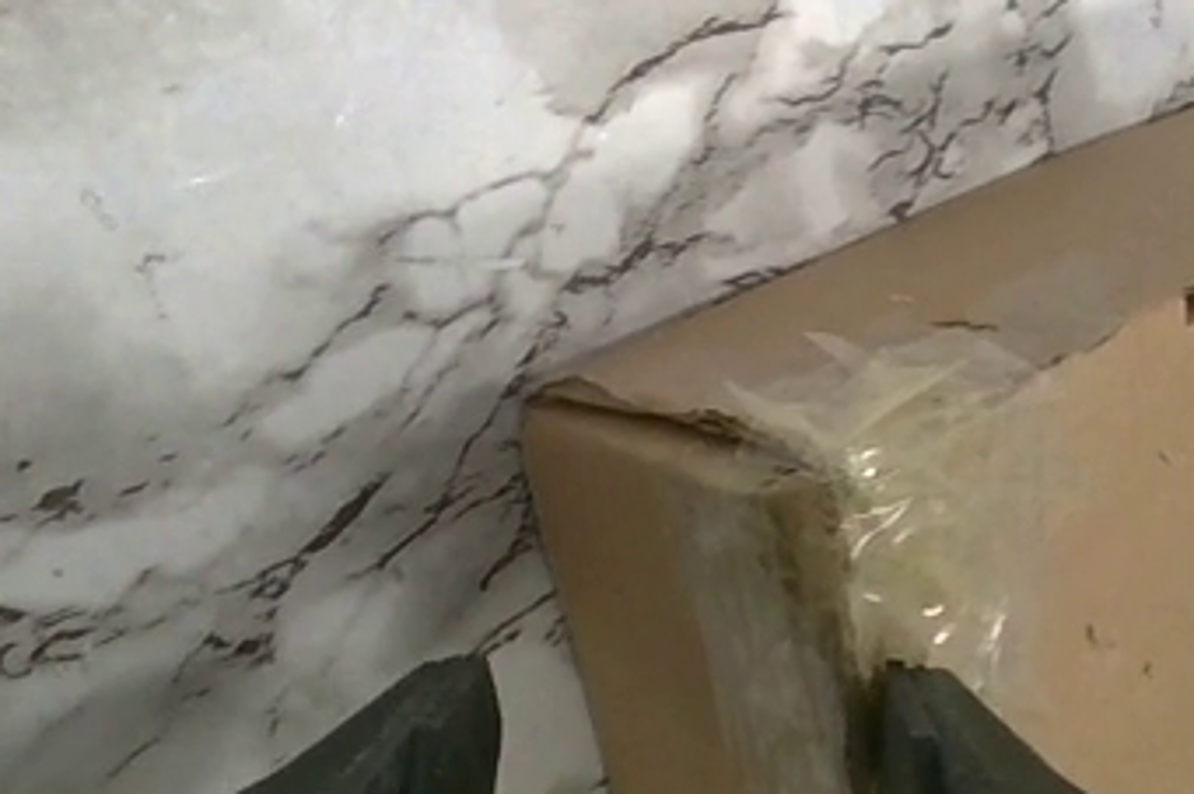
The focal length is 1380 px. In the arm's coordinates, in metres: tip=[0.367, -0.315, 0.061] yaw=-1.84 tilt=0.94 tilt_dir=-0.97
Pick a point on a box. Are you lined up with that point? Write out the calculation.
Box: at (1146, 438)
Spot straight below the gripper: (464, 613)
Error right in the image ~ 0.059 m
Error up in the image ~ 0.024 m
Image right, in the arm's axes = (cos(yaw), sin(yaw)) = (cos(-1.84), sin(-1.84)) = (-0.266, -0.964)
Image up, in the arm's axes = (-sin(yaw), cos(yaw)) = (0.964, -0.266)
Move = error right * image right + error up * image up = 0.059 * (-0.266, -0.964) + 0.024 * (0.964, -0.266) = (0.007, -0.063) m
New position = tip + move = (0.367, -0.315) + (0.007, -0.063) = (0.374, -0.378) m
Length of the move = sqrt(0.007**2 + (-0.063)**2) = 0.063 m
Lined up (within 0.02 m)? 0.063 >= 0.02, so no
